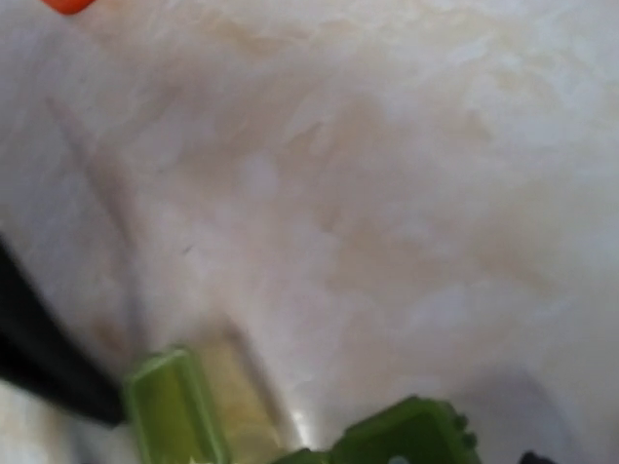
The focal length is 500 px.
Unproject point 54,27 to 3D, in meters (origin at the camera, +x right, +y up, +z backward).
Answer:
(-0.155, 0.124, -0.269)

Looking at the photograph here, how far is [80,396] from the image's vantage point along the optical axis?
156 millimetres

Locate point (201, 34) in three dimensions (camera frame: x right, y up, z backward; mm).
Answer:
(-47, 86, -206)

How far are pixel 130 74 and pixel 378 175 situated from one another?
0.450 ft

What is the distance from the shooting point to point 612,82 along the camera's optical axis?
128mm

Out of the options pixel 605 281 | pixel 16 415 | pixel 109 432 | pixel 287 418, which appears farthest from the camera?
pixel 16 415

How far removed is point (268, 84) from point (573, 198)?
0.11m

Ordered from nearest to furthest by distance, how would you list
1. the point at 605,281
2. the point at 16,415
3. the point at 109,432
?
1. the point at 605,281
2. the point at 109,432
3. the point at 16,415

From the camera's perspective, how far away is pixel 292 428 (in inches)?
5.47

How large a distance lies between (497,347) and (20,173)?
9.37 inches

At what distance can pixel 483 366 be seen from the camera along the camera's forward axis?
0.12 metres

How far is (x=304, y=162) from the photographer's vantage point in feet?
0.54

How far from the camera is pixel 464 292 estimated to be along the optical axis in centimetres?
13.0

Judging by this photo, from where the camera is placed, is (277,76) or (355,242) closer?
(355,242)

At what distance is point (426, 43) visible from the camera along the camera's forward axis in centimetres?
15.7

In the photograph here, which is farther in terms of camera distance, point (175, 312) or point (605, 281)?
point (175, 312)

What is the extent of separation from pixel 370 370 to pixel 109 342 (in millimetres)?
102

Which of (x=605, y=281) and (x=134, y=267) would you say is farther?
(x=134, y=267)

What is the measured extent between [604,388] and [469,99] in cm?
9.0

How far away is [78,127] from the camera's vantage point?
225 millimetres

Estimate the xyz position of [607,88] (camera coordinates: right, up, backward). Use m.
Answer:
(0.086, 0.042, -0.128)

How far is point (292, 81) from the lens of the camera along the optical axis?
176 millimetres
